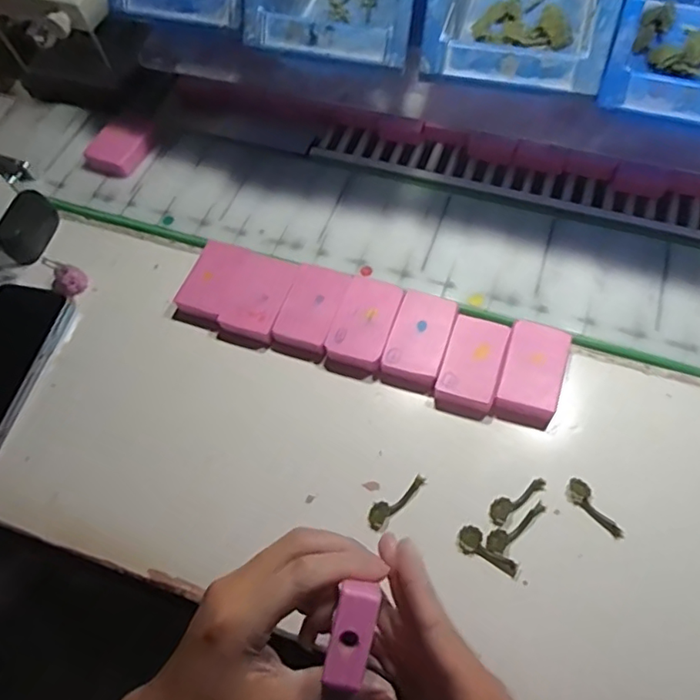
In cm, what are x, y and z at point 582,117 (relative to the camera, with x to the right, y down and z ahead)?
(16.9, -16.8, 39.2)

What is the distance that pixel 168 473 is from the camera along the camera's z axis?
42.8cm

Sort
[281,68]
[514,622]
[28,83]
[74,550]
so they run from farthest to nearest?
[28,83]
[281,68]
[74,550]
[514,622]

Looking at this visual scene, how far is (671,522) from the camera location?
1.206 feet

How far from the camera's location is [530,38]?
42.3cm

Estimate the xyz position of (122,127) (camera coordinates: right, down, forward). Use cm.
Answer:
(-22.1, -21.8, 56.6)

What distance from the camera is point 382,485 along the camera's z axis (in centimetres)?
39.6

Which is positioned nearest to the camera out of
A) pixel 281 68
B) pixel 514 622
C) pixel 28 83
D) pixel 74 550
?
pixel 514 622

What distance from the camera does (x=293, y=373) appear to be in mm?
446

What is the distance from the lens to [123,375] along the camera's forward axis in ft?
1.515

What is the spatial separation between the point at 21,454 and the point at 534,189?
18.85 inches

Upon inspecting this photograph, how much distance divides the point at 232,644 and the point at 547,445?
0.245m

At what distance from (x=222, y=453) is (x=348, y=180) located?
0.273 m

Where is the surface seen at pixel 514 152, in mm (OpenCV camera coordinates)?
(154, -184, 511)

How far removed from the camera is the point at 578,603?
1.150ft

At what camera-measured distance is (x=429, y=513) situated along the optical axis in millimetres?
383

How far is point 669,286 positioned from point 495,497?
226 millimetres

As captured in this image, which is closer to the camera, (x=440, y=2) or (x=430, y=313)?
(x=440, y=2)

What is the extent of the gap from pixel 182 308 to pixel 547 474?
0.312m

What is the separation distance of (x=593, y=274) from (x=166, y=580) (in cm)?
39.3

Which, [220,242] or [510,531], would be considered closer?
[510,531]

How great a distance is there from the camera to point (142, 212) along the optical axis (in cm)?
52.6

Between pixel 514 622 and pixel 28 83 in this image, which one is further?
pixel 28 83
